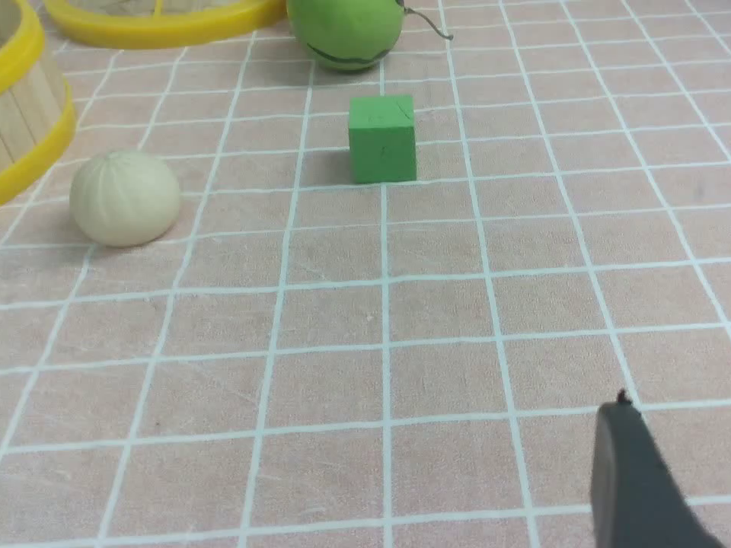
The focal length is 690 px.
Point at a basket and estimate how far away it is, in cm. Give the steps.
Location: (107, 23)
Opposite edges: (57, 24), (270, 24)
Size in pixels = 270 - 57 = 213 px
True size ~ 16.1 cm
Distance from the camera = focal length * true size / size in pixels = 690 * 16.1 / 213 = 52.2 cm
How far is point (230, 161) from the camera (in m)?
0.40
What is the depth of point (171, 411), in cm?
27.5
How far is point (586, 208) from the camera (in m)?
0.35
